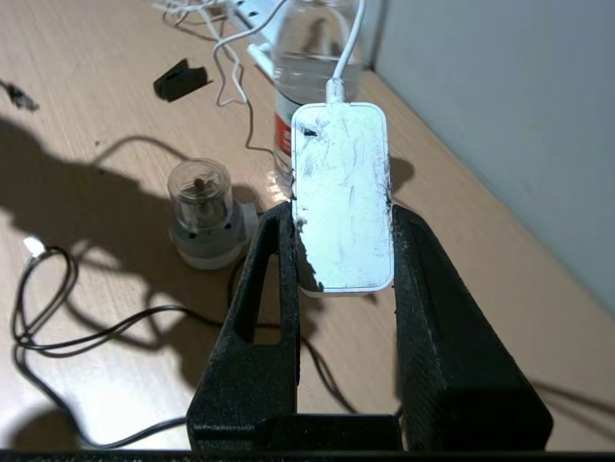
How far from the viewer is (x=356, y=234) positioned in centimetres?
10.9

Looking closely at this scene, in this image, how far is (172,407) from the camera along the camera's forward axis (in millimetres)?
298

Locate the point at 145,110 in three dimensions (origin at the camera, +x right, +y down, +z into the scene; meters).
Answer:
(-0.193, -0.143, 0.490)

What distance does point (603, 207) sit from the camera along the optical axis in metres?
0.368

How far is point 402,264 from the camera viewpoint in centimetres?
9.8

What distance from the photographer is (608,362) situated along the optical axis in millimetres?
347

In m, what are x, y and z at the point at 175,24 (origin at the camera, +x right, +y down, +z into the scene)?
(-0.194, -0.302, 0.603)

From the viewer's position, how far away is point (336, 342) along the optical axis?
0.336 metres

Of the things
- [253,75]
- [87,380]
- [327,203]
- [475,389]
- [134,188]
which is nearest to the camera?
[475,389]

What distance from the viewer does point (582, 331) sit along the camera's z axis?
1.186 ft

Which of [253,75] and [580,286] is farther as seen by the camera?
[253,75]

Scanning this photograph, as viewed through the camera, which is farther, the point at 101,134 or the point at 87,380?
the point at 101,134

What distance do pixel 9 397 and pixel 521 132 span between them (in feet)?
1.632

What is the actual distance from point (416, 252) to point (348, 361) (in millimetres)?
252

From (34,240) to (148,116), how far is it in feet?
0.625

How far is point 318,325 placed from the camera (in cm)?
34.4

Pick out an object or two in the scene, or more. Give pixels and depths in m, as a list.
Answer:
- adapter (343, 198): 0.111 m

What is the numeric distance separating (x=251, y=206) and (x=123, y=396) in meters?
0.194
